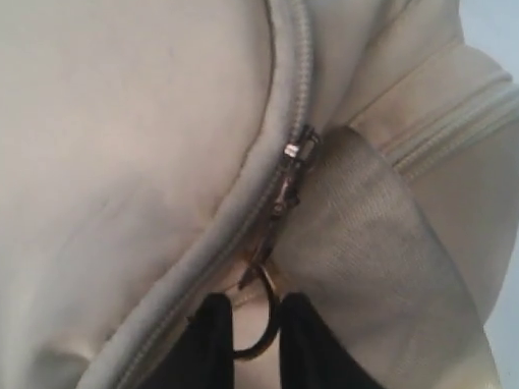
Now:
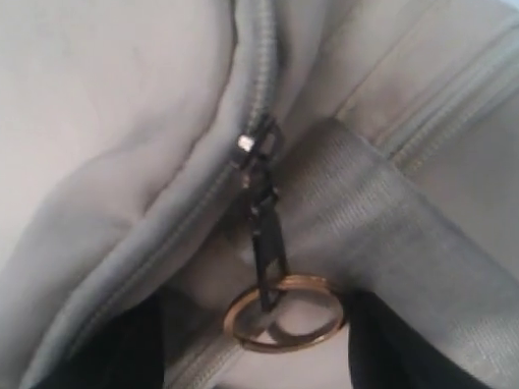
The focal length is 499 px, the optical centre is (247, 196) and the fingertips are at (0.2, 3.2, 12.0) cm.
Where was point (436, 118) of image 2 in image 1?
[430, 142]
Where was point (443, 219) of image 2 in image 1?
[426, 223]
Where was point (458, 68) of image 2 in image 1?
[451, 106]
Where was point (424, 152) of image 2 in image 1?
[417, 167]
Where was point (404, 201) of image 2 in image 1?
[401, 202]
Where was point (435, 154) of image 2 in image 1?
[425, 170]
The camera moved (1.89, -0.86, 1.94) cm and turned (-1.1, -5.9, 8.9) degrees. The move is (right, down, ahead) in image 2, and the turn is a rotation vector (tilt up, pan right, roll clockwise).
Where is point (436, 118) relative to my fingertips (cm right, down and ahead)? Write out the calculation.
In image 1: (430, 142)
Lens distortion: small
With the camera's turn undone = (430, 142) rotated by (1.1, 5.9, -8.9) degrees = (479, 97)
Shift in x = 479 - 436 = 43 px
Pixels from centre = 479 - 247 = 232 px
Depth = (focal length * move right - pixels from centre * move ahead) / shift = (499 * 1.89 - 232 * 1.94) / 43 = (943.11 - 450.08) / 43 = 493.03 / 43 = 11.5 cm
Right of the camera = (x - centre x) * depth / focal length = (436 - 247) * 11.5 / 499 = 4.4 cm
Down from the camera = (y - centre y) * depth / focal length = (118 - 196) * 11.5 / 499 = -1.8 cm
From the fingertips = (right, down, depth) - fingertips = (4.4, -1.8, 11.5) - (0.2, 3.2, 12.0) = (4.2, -5.0, -0.5) cm
Between the fingers? no
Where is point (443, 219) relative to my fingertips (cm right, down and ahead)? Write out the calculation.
In image 1: (426, 223)
Lens distortion: small
With the camera's turn undone = (426, 223) rotated by (1.1, 5.9, -8.9) degrees = (488, 181)
Shift in x = 488 - 443 = 45 px
Pixels from centre = 488 - 247 = 241 px
Depth = (focal length * move right - pixels from centre * move ahead) / shift = (499 * 1.89 - 241 * 1.94) / 45 = (943.11 - 467.54) / 45 = 475.57 / 45 = 10.6 cm
Right of the camera = (x - centre x) * depth / focal length = (443 - 247) * 10.6 / 499 = 4.2 cm
Down from the camera = (y - centre y) * depth / focal length = (219 - 196) * 10.6 / 499 = 0.5 cm
From the fingertips = (right, down, depth) - fingertips = (4.2, 0.5, 10.6) - (0.2, 3.2, 12.0) = (4.0, -2.7, -1.4) cm
Between the fingers? no
